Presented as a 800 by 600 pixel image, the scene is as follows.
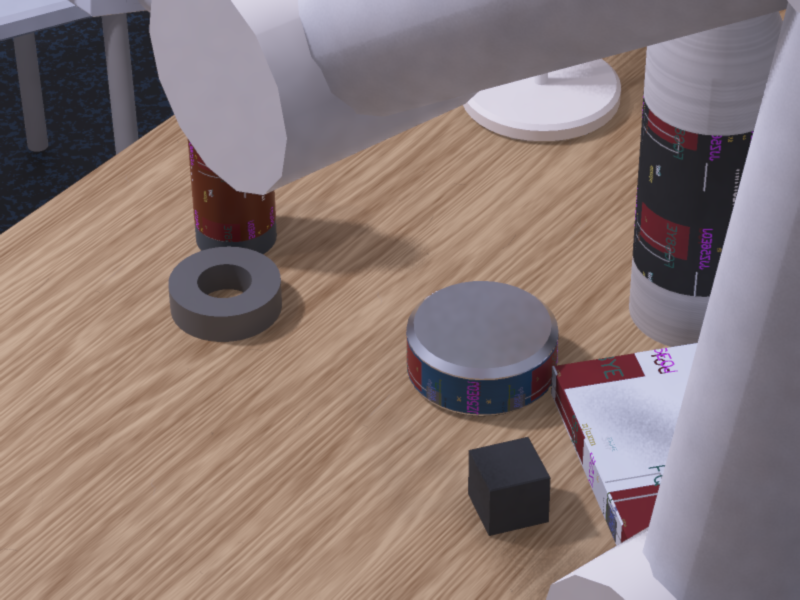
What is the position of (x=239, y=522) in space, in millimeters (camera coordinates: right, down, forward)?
(-85, 117, 1213)

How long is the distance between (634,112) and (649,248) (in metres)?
0.235

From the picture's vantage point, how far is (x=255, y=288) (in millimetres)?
1337

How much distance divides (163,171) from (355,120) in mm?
585

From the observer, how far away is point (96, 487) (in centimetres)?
123.5

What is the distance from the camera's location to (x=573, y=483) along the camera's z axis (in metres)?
1.234

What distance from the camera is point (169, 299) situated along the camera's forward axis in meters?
1.344

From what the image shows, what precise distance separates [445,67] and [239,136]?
115 millimetres

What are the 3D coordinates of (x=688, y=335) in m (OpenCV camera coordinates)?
(0.165, 0.020, 1.313)

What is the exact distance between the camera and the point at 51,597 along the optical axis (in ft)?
3.845

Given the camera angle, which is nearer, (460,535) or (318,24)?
(318,24)

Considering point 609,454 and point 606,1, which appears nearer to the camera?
point 606,1

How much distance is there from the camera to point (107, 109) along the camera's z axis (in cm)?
320.1

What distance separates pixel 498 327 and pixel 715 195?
0.462 feet

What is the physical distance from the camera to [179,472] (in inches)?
48.96

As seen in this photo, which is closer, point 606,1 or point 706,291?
point 606,1

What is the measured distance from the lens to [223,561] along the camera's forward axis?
3.907ft
